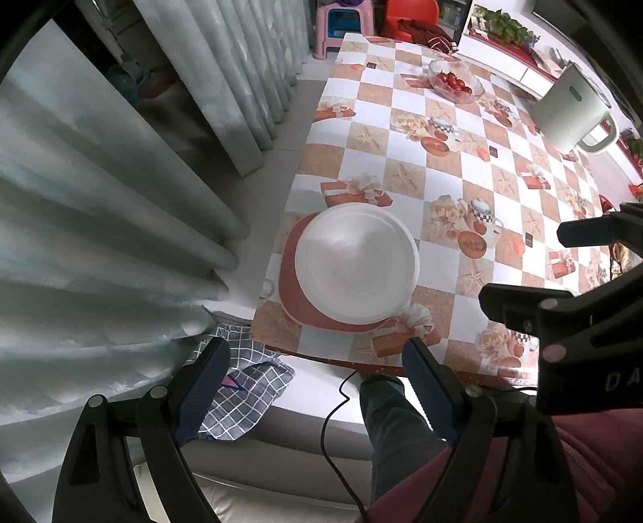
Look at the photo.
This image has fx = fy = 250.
Prompt: Give a pixel on the table, and its distance along the optical axis in centimeters. Answer in JSON.
Response: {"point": [441, 168], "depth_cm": 33}

Prompt: Is a checked cloth in the frame? Answer in JSON.
Response: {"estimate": true}

Prompt: Point to the white bowl. Answer in JSON.
Response: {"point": [356, 264]}

